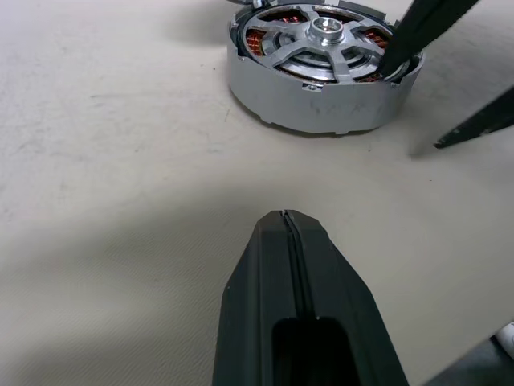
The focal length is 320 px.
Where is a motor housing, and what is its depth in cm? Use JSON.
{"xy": [313, 100], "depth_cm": 12.9}
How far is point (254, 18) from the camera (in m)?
0.164
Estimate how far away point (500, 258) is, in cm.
11.2
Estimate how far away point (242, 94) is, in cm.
15.0
